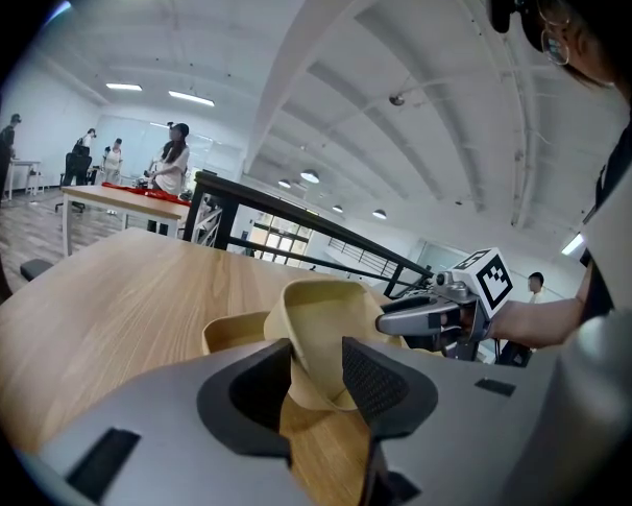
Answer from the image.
The distance from the camera to pixel (311, 314) comes out to 0.16 m.
The depth at pixel (197, 179) is 0.52 m.
Comparing how far pixel (202, 165) and pixel (271, 185) are from the camera, the nearer is pixel (202, 165).
